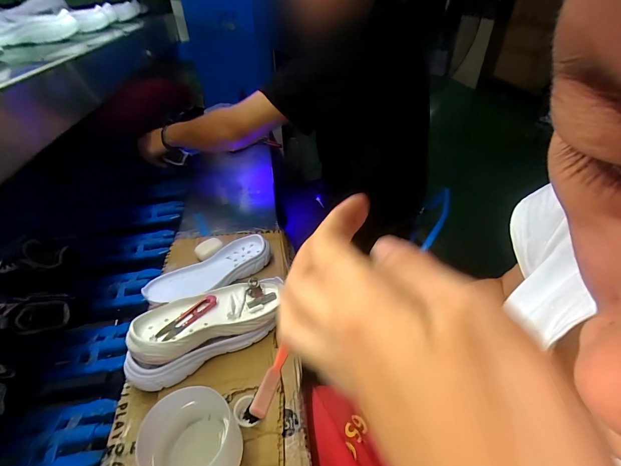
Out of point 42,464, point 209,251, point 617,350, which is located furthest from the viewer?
point 209,251

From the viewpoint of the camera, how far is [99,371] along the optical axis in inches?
20.59

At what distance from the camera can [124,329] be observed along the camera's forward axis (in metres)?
0.577

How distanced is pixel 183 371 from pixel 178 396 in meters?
0.084

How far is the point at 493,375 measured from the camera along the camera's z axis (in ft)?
0.238

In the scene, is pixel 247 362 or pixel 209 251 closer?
pixel 247 362

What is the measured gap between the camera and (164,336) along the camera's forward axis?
16.81 inches

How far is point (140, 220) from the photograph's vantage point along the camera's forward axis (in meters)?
0.873

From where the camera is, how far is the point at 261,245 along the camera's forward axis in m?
0.653

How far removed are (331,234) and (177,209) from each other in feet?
2.859

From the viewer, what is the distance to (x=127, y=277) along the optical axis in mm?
696

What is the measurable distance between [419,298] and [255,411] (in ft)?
0.605

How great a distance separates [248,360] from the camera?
47.6cm

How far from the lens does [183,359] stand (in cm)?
43.2

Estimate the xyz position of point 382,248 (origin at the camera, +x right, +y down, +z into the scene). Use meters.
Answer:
(0.031, 0.007, 0.136)

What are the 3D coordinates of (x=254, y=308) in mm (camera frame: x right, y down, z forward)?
(-90, 120, 497)

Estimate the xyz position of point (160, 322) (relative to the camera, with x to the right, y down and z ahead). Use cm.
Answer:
(-21.7, 12.9, 45.0)

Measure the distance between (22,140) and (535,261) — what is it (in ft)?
3.473

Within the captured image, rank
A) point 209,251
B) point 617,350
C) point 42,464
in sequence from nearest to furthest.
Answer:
point 617,350 < point 42,464 < point 209,251

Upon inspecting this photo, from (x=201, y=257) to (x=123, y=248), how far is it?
25.2 centimetres

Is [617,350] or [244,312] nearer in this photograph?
[617,350]

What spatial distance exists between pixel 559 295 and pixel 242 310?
1.327ft

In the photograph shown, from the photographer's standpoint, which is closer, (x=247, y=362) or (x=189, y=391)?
(x=189, y=391)
